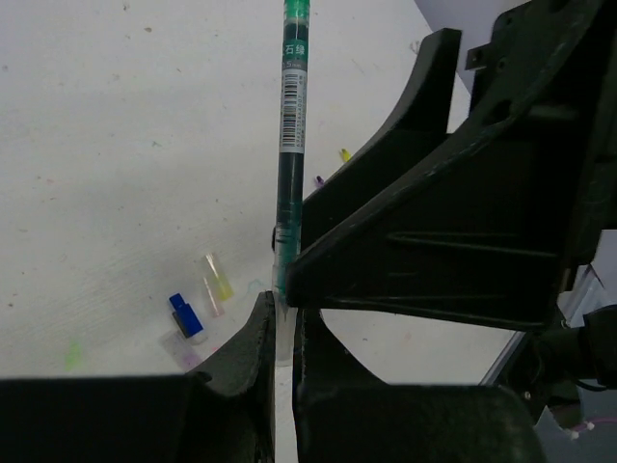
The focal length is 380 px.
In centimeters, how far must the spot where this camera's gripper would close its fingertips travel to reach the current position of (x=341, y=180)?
5.3

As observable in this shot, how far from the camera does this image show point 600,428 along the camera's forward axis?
0.538 meters

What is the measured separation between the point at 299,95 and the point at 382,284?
0.069 meters

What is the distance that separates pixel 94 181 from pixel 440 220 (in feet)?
0.878

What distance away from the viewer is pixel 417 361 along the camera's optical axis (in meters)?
0.396

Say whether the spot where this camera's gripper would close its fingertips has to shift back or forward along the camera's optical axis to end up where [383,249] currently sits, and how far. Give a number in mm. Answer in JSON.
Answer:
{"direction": "back", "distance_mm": 33}

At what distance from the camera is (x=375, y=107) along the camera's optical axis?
0.508 meters

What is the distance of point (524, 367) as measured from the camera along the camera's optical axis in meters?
0.473

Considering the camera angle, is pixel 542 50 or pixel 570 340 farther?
pixel 570 340

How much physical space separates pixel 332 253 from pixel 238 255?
224 mm

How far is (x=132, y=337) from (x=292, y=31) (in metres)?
0.229

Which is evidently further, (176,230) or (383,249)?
(176,230)

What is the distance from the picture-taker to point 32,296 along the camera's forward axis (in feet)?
0.783

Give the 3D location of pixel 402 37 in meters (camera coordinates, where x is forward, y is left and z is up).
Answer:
(0.616, -0.145, 0.326)

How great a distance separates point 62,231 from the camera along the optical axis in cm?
26.0

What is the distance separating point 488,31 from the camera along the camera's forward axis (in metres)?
0.660

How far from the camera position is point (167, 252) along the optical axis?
0.294 meters

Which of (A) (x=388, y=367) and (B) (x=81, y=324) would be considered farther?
(A) (x=388, y=367)

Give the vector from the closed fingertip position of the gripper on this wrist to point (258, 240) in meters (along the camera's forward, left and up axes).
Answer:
(0.193, 0.043, 0.019)

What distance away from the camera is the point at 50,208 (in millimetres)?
260

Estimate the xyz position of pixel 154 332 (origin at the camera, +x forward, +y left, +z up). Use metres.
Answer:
(0.270, 0.116, -0.071)

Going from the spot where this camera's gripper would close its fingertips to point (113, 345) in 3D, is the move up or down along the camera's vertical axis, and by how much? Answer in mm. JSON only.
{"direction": "down", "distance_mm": 51}

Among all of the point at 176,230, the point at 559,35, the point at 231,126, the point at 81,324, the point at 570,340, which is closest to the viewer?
the point at 559,35

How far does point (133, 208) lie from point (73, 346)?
0.107 m

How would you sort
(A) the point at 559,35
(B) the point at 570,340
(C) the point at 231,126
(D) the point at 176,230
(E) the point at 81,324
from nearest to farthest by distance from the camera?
1. (A) the point at 559,35
2. (E) the point at 81,324
3. (D) the point at 176,230
4. (C) the point at 231,126
5. (B) the point at 570,340

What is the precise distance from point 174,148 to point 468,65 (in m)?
0.248

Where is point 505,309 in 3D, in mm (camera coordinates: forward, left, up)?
(115, -59, -23)
